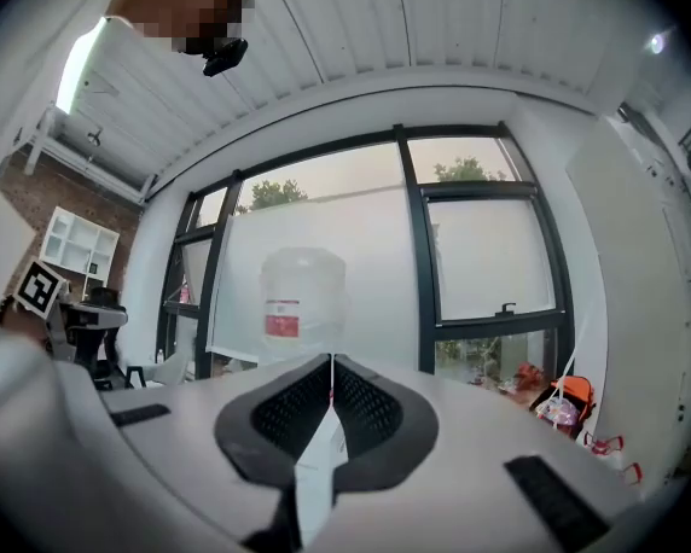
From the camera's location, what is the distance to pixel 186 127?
1173 millimetres

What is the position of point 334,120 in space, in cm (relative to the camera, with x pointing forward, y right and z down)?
(119.3, -7.7, -127.0)

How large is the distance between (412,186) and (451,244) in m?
0.44

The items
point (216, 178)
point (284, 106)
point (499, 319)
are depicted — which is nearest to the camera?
point (499, 319)

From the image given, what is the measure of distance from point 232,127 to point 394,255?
1.92 metres

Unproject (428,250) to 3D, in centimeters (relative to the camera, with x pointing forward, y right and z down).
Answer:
(95.7, 45.7, -14.0)

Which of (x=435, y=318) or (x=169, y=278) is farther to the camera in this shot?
(x=169, y=278)

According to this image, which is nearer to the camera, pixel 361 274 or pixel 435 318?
pixel 435 318

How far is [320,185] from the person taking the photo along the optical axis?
1.37 metres

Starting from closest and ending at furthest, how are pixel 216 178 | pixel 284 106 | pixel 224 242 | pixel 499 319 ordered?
pixel 499 319
pixel 284 106
pixel 224 242
pixel 216 178

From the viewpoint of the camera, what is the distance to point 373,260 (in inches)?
43.51

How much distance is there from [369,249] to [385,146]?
0.94m

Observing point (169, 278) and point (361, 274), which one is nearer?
point (361, 274)

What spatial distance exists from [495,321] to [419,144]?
1.38m

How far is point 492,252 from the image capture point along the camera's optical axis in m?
0.91

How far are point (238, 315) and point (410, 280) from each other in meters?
1.28

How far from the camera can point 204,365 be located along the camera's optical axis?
1.24 m

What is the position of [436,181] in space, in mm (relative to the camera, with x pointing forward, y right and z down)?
(1104, 638, -646)

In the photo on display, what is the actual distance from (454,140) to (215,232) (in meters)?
2.28

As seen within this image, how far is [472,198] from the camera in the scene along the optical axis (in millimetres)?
979

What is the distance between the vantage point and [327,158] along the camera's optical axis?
56.28 inches

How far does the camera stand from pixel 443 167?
1.13 meters

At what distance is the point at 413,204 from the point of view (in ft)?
3.38
